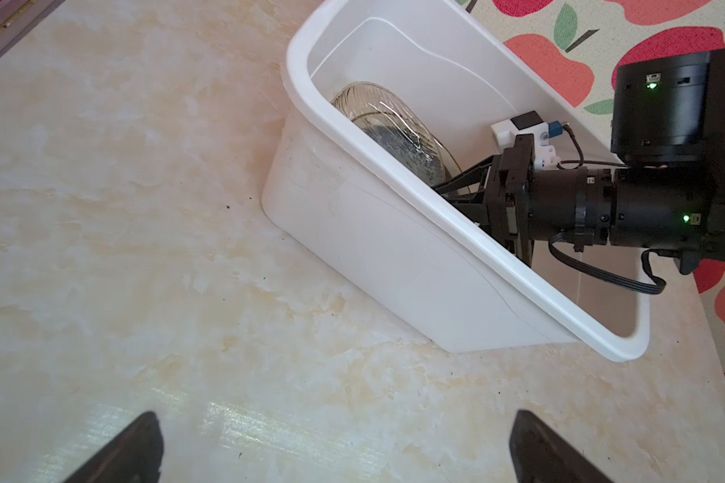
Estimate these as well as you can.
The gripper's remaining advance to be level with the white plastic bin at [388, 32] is 36.3 cm.
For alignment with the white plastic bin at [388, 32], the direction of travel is right.
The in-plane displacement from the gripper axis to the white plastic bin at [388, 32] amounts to 6.1 cm right and 8.8 cm up.
